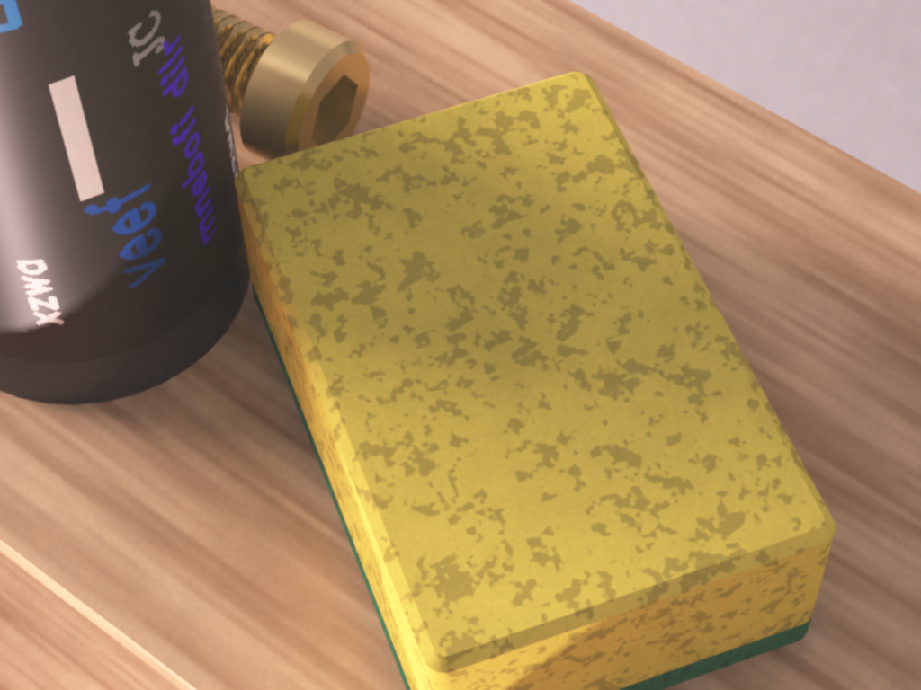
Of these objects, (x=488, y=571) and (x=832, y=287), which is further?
(x=832, y=287)

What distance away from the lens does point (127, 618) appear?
38.6cm

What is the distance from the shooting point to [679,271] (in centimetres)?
38.0

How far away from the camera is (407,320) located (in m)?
0.375

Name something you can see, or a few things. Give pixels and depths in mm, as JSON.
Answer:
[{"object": "sponge", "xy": [530, 402], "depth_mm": 364}]

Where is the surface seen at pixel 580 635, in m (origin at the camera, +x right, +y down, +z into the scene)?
(0.020, 0.049, 0.343)

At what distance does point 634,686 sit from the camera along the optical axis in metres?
0.370

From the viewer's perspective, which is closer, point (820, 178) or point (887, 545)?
point (887, 545)

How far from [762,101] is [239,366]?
5.423 feet

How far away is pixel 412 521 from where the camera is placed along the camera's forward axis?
0.351 metres

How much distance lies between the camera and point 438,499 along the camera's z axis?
0.353 meters

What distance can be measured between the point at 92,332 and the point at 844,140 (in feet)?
5.459

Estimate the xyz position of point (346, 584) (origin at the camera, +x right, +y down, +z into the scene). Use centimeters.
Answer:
(-2.2, 4.5, 38.9)

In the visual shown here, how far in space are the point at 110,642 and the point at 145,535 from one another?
283mm

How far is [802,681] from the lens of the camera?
1.235ft

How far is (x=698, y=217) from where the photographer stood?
438 mm

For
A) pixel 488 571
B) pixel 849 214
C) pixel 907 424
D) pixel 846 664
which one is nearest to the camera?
pixel 488 571

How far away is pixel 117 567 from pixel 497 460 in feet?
0.273
